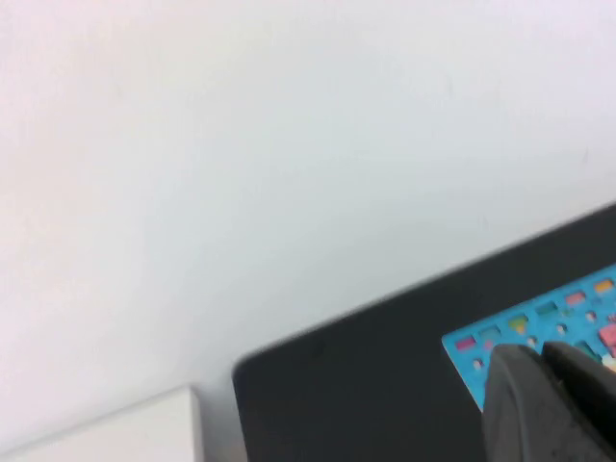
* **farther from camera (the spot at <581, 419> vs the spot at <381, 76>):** The spot at <381, 76>.
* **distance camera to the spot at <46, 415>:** 79.3 centimetres.
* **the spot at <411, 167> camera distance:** 70.5 centimetres.
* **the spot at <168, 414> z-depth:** 79.8 centimetres.
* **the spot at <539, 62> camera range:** 65.9 centimetres.
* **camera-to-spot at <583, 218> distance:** 84.3 centimetres.
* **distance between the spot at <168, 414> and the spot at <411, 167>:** 46.0 centimetres.
